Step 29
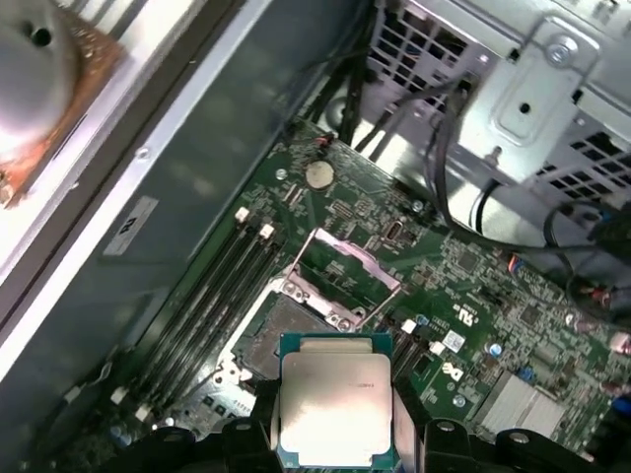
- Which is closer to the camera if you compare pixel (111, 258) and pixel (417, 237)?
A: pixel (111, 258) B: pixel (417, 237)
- A
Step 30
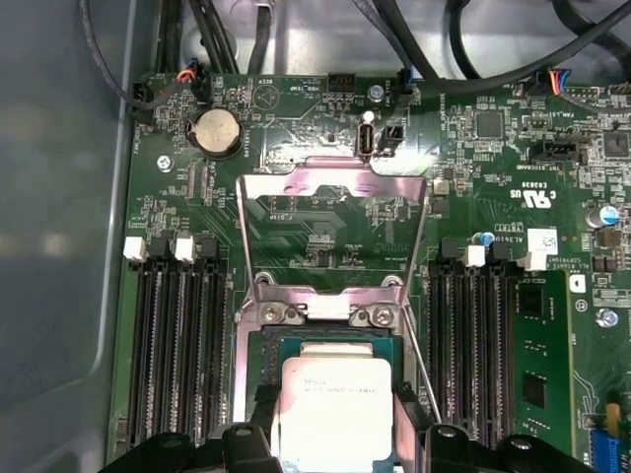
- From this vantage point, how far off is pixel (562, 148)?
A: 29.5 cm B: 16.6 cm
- B
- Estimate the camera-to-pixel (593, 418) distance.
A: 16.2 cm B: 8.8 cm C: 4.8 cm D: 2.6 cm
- A
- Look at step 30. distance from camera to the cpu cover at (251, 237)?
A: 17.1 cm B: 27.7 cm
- A
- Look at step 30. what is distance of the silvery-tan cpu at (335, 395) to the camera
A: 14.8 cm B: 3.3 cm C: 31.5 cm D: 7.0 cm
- A
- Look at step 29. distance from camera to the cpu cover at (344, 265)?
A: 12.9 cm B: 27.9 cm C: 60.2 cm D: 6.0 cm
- B
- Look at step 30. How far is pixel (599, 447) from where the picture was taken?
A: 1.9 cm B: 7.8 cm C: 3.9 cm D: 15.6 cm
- D
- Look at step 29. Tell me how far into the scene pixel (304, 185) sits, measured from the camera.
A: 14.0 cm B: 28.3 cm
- B
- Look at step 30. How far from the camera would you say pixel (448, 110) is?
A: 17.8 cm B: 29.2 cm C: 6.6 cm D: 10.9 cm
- A
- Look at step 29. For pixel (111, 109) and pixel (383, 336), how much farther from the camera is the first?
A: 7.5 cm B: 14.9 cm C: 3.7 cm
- B
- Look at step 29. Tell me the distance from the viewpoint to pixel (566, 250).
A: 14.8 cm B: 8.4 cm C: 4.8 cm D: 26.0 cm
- D
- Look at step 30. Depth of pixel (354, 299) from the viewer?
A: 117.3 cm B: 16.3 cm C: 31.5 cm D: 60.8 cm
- B
